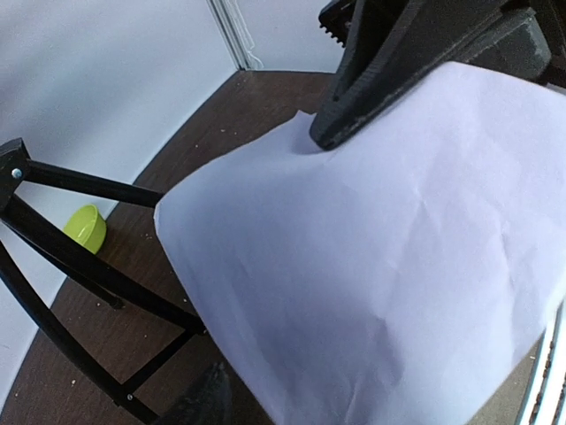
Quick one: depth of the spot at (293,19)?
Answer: 564mm.
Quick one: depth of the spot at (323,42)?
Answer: 581mm.
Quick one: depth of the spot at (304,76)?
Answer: 589mm.
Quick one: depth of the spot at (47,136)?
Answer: 390mm.
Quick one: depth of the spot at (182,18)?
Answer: 538mm.
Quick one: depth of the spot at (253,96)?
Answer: 599mm.
